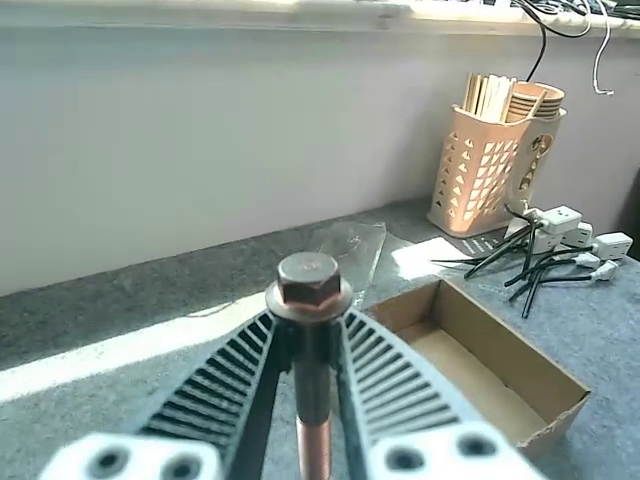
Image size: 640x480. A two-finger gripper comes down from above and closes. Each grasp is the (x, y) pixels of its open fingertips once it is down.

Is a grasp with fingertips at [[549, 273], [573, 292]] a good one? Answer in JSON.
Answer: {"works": false, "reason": "misses"}

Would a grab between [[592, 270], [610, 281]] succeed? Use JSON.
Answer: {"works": true}

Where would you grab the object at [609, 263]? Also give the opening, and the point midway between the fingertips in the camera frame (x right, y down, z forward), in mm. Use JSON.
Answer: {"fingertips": [[581, 270], [602, 285]], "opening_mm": 30, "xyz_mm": [323, 46, 539]}

